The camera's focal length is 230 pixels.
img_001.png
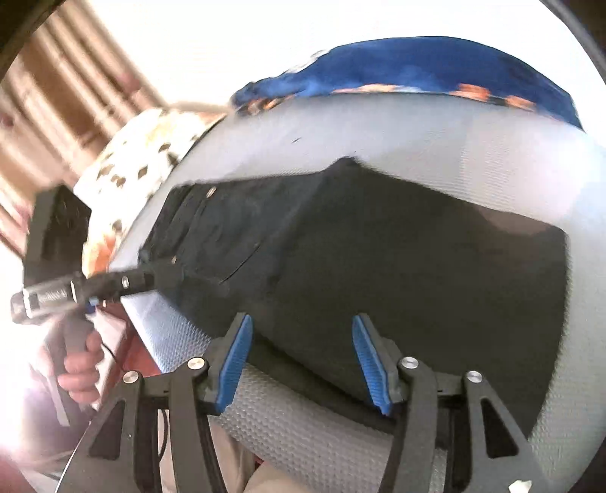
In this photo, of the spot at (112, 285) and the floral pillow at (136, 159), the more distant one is the floral pillow at (136, 159).
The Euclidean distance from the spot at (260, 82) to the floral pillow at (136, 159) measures 420 millimetres.
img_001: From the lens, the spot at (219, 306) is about 230 millimetres away.
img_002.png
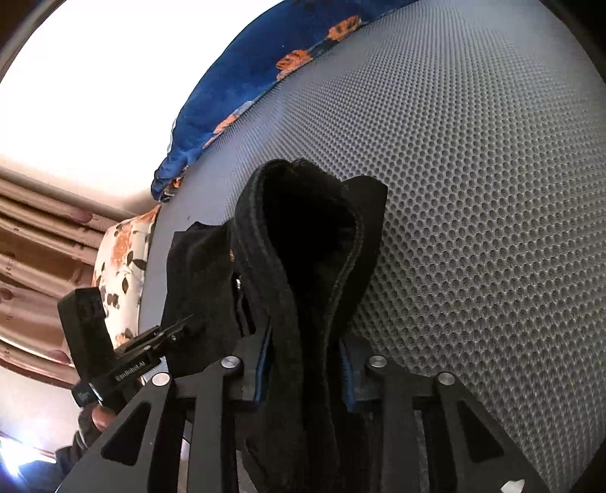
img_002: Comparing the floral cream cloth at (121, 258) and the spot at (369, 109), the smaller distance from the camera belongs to the spot at (369, 109).
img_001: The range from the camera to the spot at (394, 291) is 171 millimetres.
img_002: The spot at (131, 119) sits 426 millimetres from the camera.
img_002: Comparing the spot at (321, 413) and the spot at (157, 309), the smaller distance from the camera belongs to the spot at (321, 413).
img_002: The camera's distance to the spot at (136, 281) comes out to 638 millimetres.
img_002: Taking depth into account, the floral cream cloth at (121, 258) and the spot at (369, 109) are 869 millimetres apart.
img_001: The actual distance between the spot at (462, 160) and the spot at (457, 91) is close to 204 millimetres.
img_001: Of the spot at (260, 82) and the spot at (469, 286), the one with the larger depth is the spot at (260, 82).
